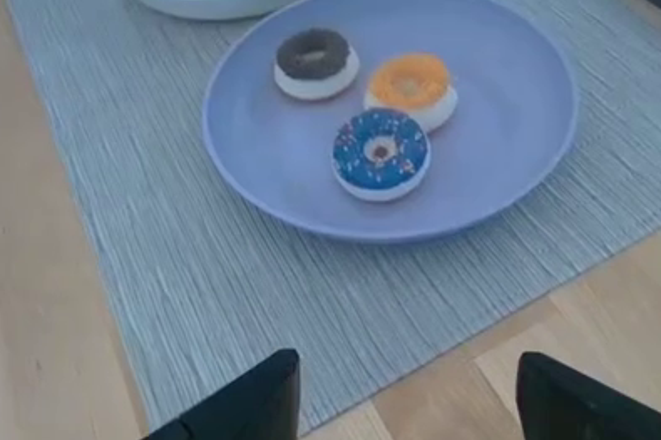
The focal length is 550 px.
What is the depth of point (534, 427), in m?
0.10
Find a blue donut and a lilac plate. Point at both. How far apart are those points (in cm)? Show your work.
Blue donut: pixel (380, 144), depth ≈ 27.3 cm
Lilac plate: pixel (502, 143), depth ≈ 29.3 cm
Difference in the image plane ≈ 6.7 cm
Depth difference = 29.3 - 27.3 = 2.0 cm
Total distance = √(difference in the image plane² + depth difference²) = √(6.7² + 2.0²) = 7.0 cm
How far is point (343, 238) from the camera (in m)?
0.24
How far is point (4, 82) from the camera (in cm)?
36.2
